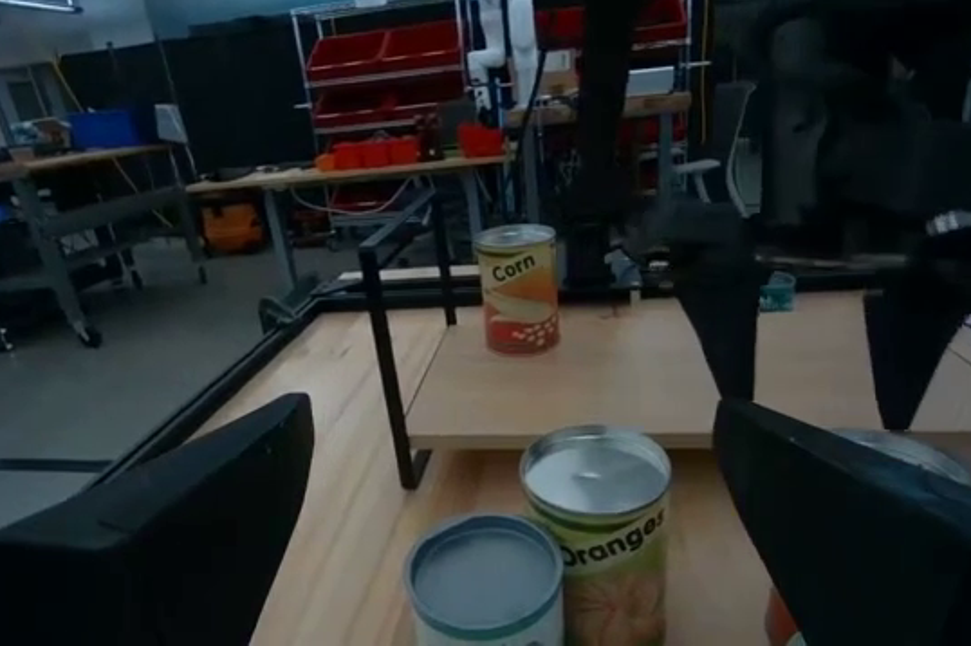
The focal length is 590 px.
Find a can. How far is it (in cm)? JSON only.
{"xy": [484, 565], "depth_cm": 24.4}
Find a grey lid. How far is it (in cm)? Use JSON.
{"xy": [592, 468], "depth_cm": 27.0}
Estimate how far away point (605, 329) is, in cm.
53.8
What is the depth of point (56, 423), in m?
2.448
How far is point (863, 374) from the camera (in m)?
0.420
